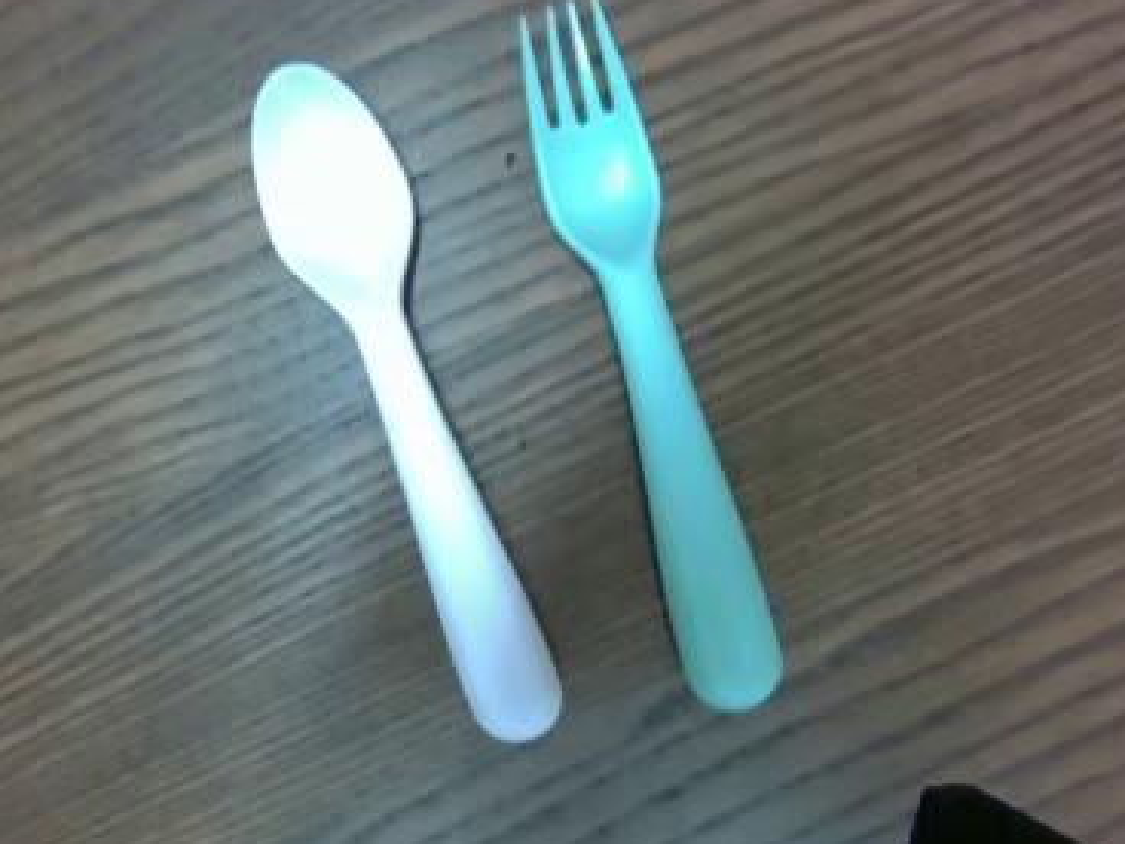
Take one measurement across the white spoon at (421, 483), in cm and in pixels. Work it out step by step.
Actual span ≈ 15.7 cm
Opposite edges: (295, 66), (498, 737)
Apparent span = sqrt((498 - 295)^2 + (737 - 66)^2) = 701 px
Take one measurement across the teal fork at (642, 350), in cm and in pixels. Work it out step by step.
Actual span ≈ 16.4 cm
Opposite edges: (554, 8), (736, 710)
Apparent span = sqrt((736 - 554)^2 + (710 - 8)^2) = 725 px
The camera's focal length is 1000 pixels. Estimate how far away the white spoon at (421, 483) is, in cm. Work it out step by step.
Depth = focal length * actual span / apparent span = 1000 * 15.7 / 701 = 22.4 cm
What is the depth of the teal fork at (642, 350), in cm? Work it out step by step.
Depth = focal length * actual span / apparent span = 1000 * 16.4 / 725 = 22.6 cm
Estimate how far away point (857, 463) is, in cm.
22.5
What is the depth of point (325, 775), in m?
0.242
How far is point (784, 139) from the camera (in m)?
0.219
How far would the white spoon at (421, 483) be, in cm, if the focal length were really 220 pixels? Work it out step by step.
Depth = focal length * actual span / apparent span = 220 * 15.7 / 701 = 4.9 cm
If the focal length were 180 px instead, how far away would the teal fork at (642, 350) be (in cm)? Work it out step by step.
Depth = focal length * actual span / apparent span = 180 * 16.4 / 725 = 4.1 cm
